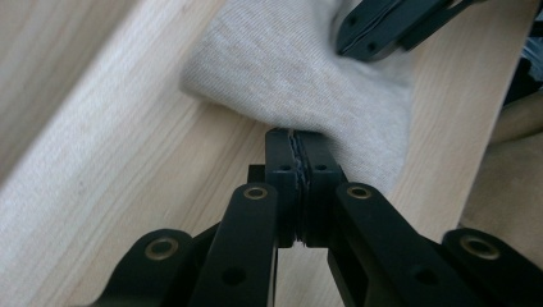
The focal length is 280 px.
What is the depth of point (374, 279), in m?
0.053
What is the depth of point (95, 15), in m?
0.109
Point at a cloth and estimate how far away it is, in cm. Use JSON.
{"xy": [264, 67], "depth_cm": 8.5}
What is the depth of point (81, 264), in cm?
9.9
